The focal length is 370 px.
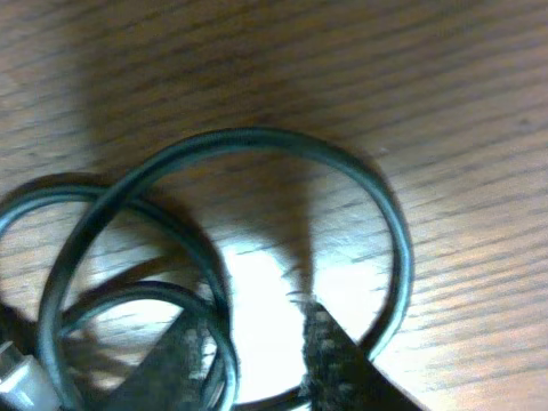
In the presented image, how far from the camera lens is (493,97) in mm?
82

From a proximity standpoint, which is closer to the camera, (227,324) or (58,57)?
(58,57)

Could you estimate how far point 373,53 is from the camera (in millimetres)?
75

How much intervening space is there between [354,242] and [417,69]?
4.2cm

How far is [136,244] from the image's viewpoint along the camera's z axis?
8.9 cm

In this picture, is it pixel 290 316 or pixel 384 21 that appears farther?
pixel 290 316

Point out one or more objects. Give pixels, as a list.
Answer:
- black cable (254,139)

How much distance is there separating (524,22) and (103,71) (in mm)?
84

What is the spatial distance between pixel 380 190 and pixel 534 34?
43mm

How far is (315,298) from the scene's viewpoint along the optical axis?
0.330 feet

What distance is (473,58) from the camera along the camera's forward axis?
0.078 metres

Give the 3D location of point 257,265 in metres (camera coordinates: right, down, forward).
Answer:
(-0.004, 0.015, 0.095)

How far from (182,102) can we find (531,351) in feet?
0.404

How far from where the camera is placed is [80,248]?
0.279ft

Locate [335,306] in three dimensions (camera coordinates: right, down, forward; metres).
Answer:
(0.017, 0.028, 0.102)

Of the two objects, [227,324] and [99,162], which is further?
[227,324]

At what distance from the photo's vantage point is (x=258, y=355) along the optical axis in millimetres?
108

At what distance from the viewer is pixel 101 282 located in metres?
0.093
